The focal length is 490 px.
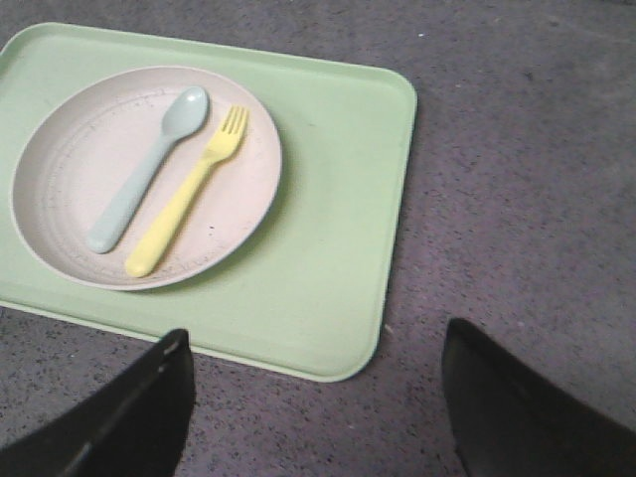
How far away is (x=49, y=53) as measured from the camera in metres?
0.460

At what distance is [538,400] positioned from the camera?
79mm

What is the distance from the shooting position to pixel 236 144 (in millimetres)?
391

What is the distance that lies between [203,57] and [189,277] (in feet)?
0.714

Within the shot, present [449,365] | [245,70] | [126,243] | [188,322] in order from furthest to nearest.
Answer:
[245,70], [126,243], [188,322], [449,365]

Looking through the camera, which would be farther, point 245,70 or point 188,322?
point 245,70

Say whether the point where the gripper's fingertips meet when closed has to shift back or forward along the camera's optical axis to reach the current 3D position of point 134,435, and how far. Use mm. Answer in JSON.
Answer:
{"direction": "back", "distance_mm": 36}

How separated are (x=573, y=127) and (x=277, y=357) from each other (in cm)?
29.8

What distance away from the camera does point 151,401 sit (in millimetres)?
87

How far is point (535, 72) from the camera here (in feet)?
1.412

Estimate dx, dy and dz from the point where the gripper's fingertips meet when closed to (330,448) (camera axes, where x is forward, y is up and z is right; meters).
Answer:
(0.178, -0.101, 0.006)

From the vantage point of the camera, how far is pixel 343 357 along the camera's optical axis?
0.314 metres

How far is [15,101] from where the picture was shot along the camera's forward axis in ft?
1.422

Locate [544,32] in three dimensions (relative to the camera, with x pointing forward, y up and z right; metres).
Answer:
(0.453, 0.179, 0.210)

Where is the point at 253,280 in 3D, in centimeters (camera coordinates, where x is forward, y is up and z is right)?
(34.5, -3.8, -4.3)

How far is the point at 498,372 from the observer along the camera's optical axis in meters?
0.088

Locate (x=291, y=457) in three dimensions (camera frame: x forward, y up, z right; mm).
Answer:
(293, -137, -14)

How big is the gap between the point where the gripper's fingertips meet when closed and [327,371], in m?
0.201

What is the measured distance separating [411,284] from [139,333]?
187 millimetres

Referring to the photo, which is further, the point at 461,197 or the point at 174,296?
the point at 461,197

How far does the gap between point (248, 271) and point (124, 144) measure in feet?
0.514

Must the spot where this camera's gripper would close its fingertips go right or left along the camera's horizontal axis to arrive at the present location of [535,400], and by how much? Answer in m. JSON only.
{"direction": "right", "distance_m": 0.032}

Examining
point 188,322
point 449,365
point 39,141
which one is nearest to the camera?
point 449,365

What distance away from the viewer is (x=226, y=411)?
306 mm

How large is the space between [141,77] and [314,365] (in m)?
0.277

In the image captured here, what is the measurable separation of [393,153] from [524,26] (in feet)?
0.642

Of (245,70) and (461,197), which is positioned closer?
(461,197)
